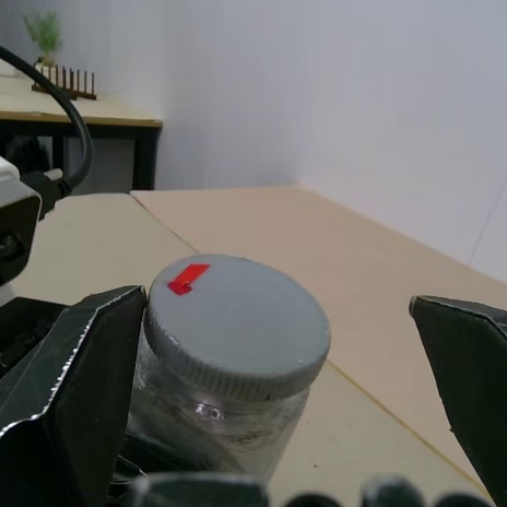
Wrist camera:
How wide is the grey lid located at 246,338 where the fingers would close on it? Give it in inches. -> 1.6in
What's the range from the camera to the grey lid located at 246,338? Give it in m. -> 0.097m
